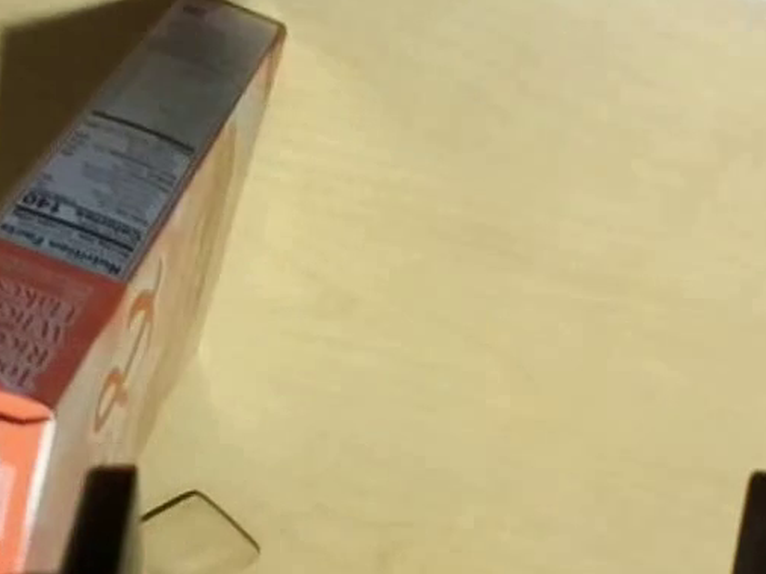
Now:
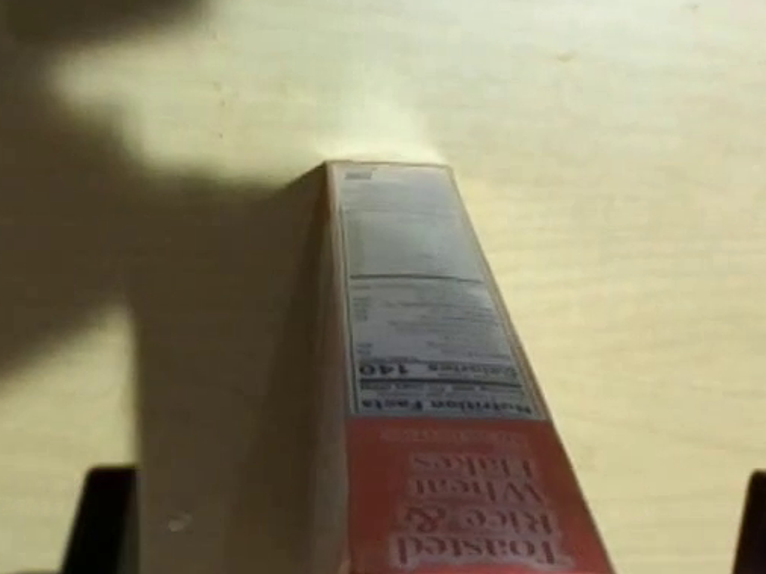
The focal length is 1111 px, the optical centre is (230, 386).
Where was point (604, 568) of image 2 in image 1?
[51, 400]
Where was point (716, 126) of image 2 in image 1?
[518, 66]
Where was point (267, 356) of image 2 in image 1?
hidden
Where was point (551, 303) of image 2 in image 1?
[347, 171]
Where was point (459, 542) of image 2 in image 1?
out of view
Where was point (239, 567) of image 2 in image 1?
hidden
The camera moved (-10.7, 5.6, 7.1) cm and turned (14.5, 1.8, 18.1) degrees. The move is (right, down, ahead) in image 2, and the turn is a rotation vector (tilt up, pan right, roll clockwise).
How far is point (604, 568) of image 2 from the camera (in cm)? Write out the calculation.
In image 1: (51, 400)
Lens distortion: small
Without the rotation = (51, 400) rotated by (-14.5, -1.8, -18.1) degrees = (67, 749)
Shift in x = 67 - 604 = -537 px
Pixels from centre = 67 - 230 = -163 px
Depth = (focal length * move right - pixels from centre * move ahead) / shift = (1111 * (-10.7) - (-163) * 7.1) / (-537) = (-11887.7 - (-1157.3)) / (-537) = -10730.4 / (-537) = 20.0 cm
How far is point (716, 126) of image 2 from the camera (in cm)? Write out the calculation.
In image 1: (518, 66)
Lens distortion: small
Without the rotation = (518, 66) rotated by (-14.5, -1.8, -18.1) degrees = (404, 289)
Shift in x = 404 - 716 = -312 px
Pixels from centre = 404 - 230 = 174 px
Depth = (focal length * move right - pixels from centre * move ahead) / shift = (1111 * (-10.7) - 174 * 7.1) / (-312) = (-11887.7 - 1235.4) / (-312) = -13123.1 / (-312) = 42.1 cm
